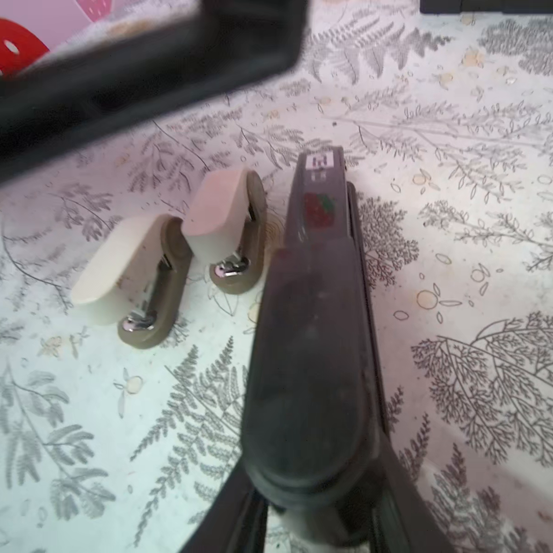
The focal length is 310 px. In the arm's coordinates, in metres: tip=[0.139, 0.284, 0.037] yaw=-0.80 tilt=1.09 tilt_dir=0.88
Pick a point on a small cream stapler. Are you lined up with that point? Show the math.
Small cream stapler: pixel (127, 291)
Spot straight below the gripper: (313, 445)
Offset right in the image ≈ -0.083 m
Offset up in the image ≈ 0.060 m
Image right, in the arm's axes = (cos(yaw), sin(yaw)) = (cos(-0.80), sin(-0.80)) = (0.697, -0.717)
Image up, in the arm's axes = (-sin(yaw), cos(yaw)) = (0.717, 0.697)
Move = offset right × image right + offset up × image up = -0.083 × (0.697, -0.717) + 0.060 × (0.717, 0.697) = (-0.015, 0.101) m
Goal = tip + move = (0.139, 0.284) + (-0.015, 0.101) = (0.124, 0.385) m
Distance to move = √((-0.015)² + 0.101²) = 0.102 m
Lined up (within 0.02 m)? 0.102 ≥ 0.02, so no
